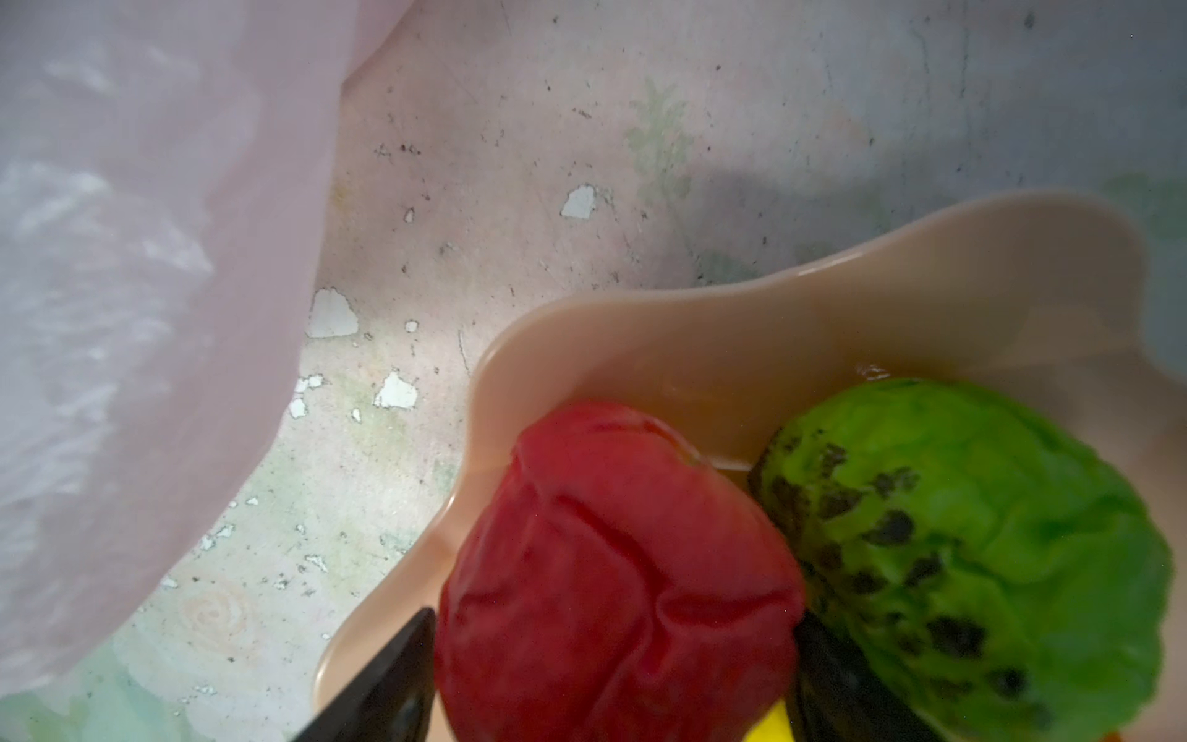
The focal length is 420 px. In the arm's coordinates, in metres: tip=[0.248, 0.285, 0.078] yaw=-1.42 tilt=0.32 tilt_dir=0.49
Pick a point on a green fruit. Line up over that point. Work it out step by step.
Green fruit: pixel (983, 552)
Spot straight below the gripper: (617, 494)
Offset right in the image ~ 0.067 m
Offset up in the image ~ 0.028 m, ignoring height (the point only appears below the landing spot because of the viewpoint)
Image right, in the arm's axes = (cos(yaw), sin(yaw)) = (cos(-1.42), sin(-1.42)) = (0.150, -0.989)
Image up, in the arm's axes = (-sin(yaw), cos(yaw)) = (0.989, 0.150)
Move = offset right * image right + offset up * image up = 0.067 * (0.150, -0.989) + 0.028 * (0.989, 0.150) = (0.038, -0.062) m
New position = tip + move = (0.248, 0.285) + (0.038, -0.062) = (0.286, 0.223) m
Distance to move = sqrt(0.038**2 + (-0.062)**2) = 0.073 m
Already lined up (within 0.02 m)? 0.073 >= 0.02, so no
